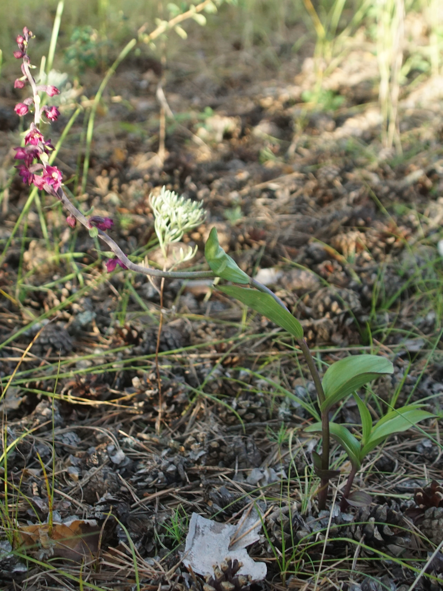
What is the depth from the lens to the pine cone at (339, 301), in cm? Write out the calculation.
Opposite edges: (310, 303), (358, 297)
Real span across the view ≈ 3.4 cm
Apparent span = √((358 - 310)² + (303 - 297)²) = 48 px
Focal length ≈ 1810 px
Distance from the camera = focal length × real span / apparent span = 1810 × 3.4 / 48 = 128.2 cm
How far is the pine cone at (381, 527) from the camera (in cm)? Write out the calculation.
Opposite edges: (356, 516), (411, 541)
Real span across the view ≈ 3.6 cm
Apparent span = √((411 - 356)² + (541 - 516)²) = 60 px
Distance from the camera = focal length × real span / apparent span = 1810 × 3.6 / 60 = 108.6 cm
